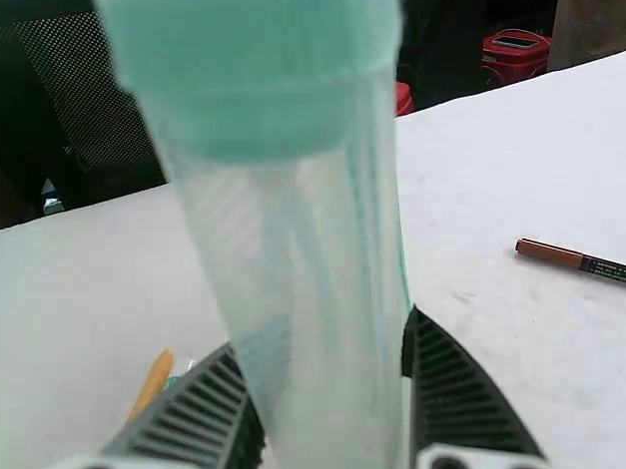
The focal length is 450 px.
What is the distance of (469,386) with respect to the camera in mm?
111

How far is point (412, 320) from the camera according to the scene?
14.2cm

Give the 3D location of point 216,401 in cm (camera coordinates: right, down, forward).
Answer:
(-2.4, 4.1, 11.3)

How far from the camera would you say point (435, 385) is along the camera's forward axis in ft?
0.370

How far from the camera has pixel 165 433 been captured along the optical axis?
0.101 m

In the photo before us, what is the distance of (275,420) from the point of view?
0.140m

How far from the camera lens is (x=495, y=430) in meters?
0.098

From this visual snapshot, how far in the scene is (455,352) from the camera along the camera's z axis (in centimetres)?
12.4

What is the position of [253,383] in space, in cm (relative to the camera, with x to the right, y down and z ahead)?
(-1.8, 4.5, 13.6)

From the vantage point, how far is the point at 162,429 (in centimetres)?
10.1

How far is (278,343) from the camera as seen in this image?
13.3cm

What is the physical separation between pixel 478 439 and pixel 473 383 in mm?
17

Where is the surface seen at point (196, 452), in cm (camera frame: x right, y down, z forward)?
(-2.5, 4.7, 9.8)

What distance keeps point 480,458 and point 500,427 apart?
0.67 inches
